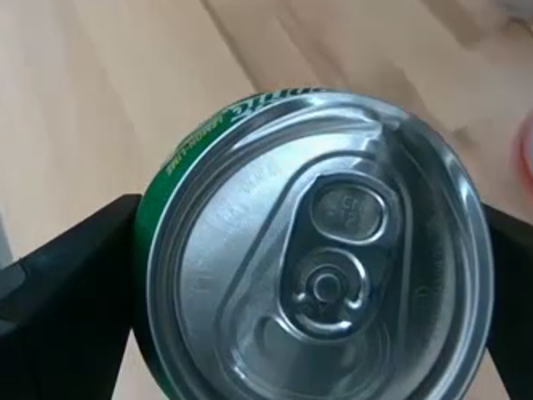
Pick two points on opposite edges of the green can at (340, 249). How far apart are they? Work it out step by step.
True size: about 5.6 cm
Opposite edges: (136, 249), (490, 249)
Apparent size = 490 - 136 = 354 px
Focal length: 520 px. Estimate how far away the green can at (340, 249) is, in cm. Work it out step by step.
Depth = focal length * true size / apparent size = 520 * 5.6 / 354 = 8.2 cm
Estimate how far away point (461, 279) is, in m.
0.079
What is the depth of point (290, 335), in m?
0.076
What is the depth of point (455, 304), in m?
0.079
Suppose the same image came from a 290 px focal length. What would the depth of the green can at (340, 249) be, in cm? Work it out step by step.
Depth = focal length * true size / apparent size = 290 * 5.6 / 354 = 4.6 cm
